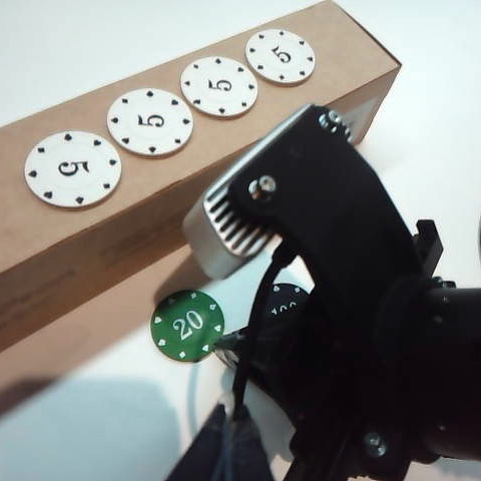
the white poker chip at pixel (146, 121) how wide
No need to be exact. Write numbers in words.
four centimetres
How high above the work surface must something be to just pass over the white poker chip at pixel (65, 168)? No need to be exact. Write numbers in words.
seven centimetres
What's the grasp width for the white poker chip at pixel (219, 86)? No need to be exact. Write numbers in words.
four centimetres
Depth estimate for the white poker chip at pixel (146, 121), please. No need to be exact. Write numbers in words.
twenty-one centimetres
